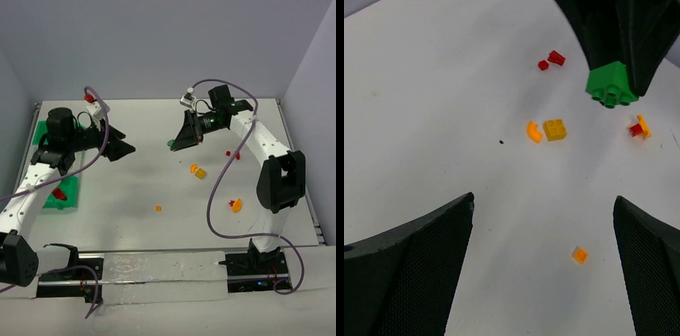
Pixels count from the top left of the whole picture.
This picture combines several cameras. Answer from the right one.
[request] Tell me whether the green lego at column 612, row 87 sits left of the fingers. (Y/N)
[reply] N.
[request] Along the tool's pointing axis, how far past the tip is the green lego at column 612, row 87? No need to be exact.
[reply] 10 centimetres.
